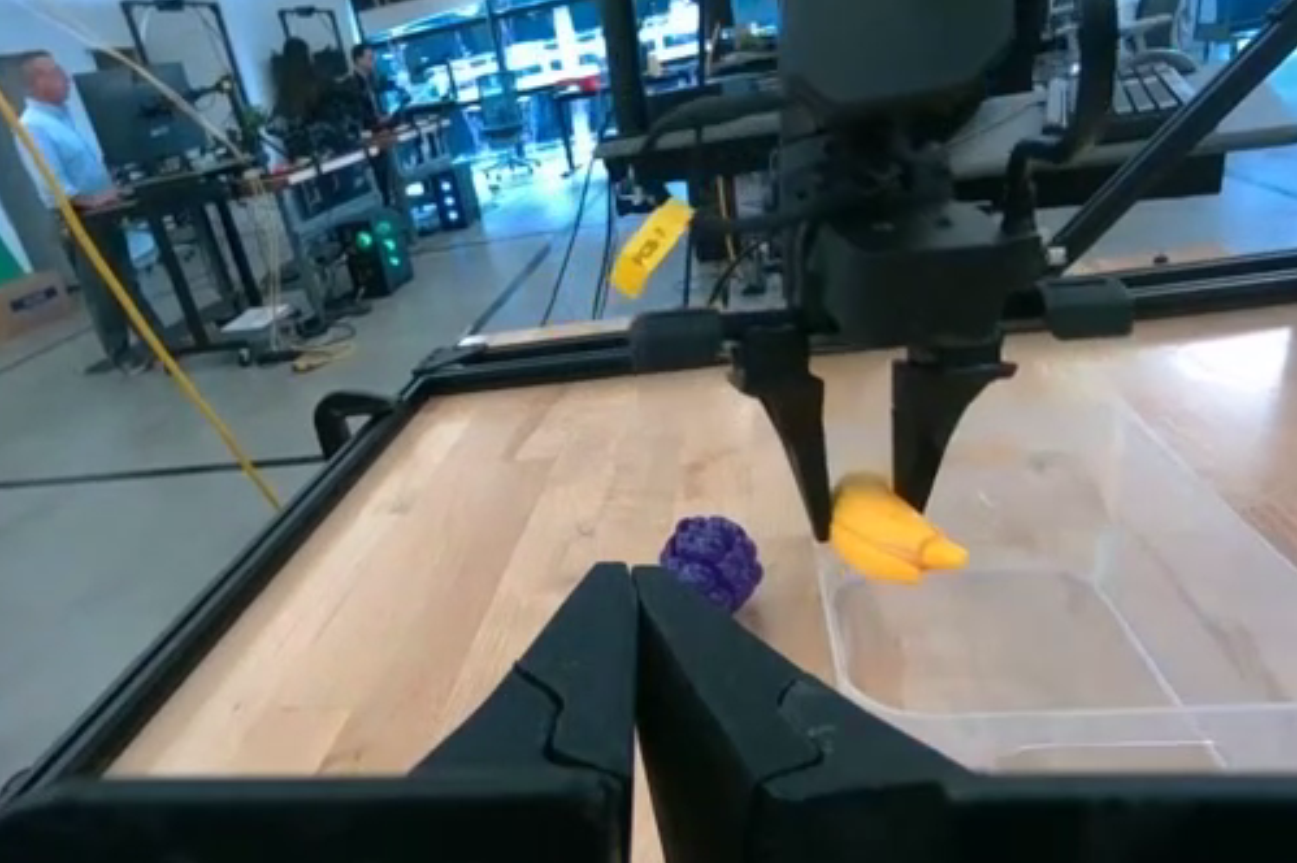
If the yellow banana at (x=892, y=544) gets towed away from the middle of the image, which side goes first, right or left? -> right
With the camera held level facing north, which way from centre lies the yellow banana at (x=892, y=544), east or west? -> east
